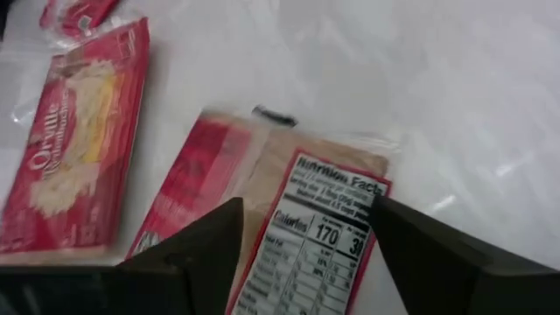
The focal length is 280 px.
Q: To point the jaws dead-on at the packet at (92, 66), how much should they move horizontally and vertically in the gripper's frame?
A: 13.7 cm to the left / 4.8 cm up
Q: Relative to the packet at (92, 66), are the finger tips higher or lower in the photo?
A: Lower
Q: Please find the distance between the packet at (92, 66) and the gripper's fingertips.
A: Approx. 17.6 cm
